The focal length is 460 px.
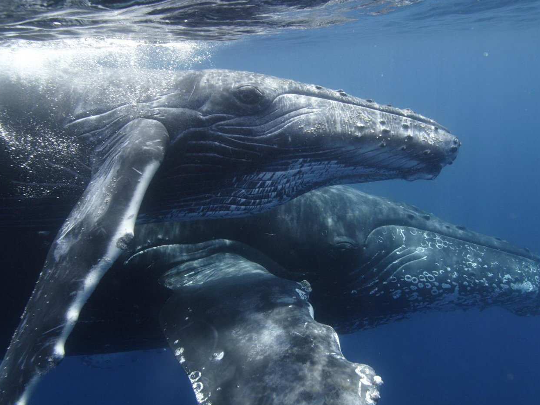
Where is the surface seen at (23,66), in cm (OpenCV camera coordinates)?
(-284, -156, 539)

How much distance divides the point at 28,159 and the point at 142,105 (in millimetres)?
1267

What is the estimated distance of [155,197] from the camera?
4.74m

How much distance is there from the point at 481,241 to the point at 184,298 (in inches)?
255

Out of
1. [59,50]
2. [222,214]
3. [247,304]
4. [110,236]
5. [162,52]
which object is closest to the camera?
[110,236]

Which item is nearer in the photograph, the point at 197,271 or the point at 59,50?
the point at 197,271

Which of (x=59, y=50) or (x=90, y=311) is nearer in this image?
(x=90, y=311)

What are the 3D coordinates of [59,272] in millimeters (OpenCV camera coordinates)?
(-1524, 510, 3312)

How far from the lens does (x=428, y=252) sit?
780cm

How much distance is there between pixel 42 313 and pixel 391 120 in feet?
13.7

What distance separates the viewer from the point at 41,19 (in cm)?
1023

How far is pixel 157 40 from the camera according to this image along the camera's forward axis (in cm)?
1509

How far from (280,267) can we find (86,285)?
3663mm

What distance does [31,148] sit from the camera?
474cm

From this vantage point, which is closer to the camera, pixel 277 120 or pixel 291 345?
pixel 291 345

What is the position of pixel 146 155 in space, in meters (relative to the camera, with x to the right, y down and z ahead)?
(-1.05, -0.40, 3.93)

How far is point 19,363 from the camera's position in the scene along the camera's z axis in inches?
123

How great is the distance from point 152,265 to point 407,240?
173 inches

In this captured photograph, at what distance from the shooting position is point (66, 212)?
16.4 ft

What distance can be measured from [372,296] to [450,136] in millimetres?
2840

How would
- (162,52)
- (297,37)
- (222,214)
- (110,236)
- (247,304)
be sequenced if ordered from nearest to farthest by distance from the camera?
(110,236) < (247,304) < (222,214) < (162,52) < (297,37)

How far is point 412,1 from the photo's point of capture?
74.4 ft

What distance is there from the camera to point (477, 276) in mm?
8083
